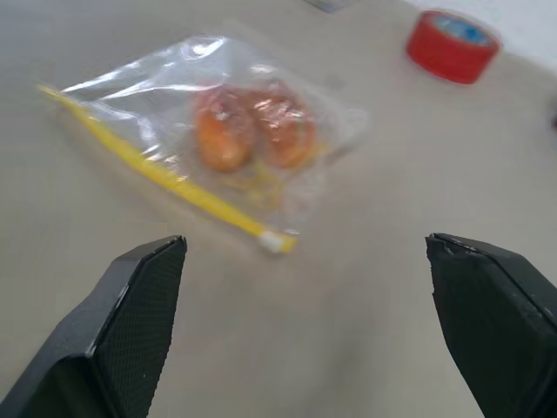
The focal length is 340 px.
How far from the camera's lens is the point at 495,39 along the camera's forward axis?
1.376 feet

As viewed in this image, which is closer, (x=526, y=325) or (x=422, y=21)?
(x=526, y=325)

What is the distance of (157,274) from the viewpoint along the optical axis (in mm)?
79

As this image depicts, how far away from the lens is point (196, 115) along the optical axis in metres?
0.241

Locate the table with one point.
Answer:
[374,218]

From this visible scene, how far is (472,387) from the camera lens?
0.248 feet

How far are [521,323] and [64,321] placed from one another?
3.25 inches

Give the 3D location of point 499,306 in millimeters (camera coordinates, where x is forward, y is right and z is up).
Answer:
(66, 44, -19)

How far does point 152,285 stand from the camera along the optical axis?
7.5cm

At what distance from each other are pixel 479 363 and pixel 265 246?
0.444ft

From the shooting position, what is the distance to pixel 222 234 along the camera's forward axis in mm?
199

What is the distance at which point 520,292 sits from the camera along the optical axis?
63 millimetres

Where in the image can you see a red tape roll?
[452,46]

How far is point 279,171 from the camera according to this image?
0.775 ft

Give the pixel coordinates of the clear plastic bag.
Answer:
[204, 138]

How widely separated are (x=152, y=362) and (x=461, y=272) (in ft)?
0.238

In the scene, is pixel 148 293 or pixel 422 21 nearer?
pixel 148 293

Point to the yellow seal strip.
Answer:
(164, 178)

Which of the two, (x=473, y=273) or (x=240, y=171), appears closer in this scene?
(x=473, y=273)

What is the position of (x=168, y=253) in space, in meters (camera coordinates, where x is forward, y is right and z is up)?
(0.087, -0.027, -0.011)
